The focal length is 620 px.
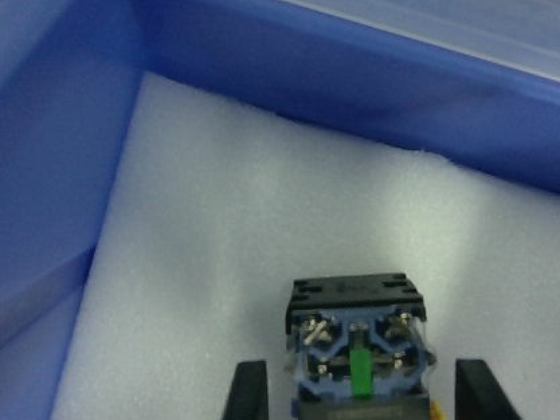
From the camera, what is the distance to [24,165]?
0.406ft

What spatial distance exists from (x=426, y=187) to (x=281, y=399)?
77 millimetres

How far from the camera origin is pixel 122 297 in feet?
0.617

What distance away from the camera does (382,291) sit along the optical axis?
16.8 centimetres

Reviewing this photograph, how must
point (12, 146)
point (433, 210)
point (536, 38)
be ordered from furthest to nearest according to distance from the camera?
point (433, 210)
point (536, 38)
point (12, 146)

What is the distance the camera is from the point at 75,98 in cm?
13.6

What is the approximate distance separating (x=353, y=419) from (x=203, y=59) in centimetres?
9.9

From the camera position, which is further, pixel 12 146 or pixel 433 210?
pixel 433 210

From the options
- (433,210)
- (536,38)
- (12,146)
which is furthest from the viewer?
(433,210)

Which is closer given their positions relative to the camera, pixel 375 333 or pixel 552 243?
pixel 375 333

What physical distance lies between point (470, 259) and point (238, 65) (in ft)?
0.291

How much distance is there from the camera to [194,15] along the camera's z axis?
0.145 m

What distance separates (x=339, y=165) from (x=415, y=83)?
0.040 metres

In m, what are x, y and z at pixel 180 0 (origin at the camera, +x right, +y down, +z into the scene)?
(-0.023, -0.048, 0.141)

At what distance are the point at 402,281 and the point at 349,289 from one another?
0.051 ft

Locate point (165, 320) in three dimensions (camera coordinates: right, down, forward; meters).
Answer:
(-0.034, 0.032, 0.189)

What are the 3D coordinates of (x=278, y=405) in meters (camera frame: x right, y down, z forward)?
(0.000, 0.058, 0.191)

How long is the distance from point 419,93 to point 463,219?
0.048m

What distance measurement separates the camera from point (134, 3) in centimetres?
14.7

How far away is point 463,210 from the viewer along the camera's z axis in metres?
0.182

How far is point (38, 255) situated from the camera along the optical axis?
0.476 ft

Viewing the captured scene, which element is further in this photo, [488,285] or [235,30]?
[488,285]

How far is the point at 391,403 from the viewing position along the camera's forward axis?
15.5 centimetres
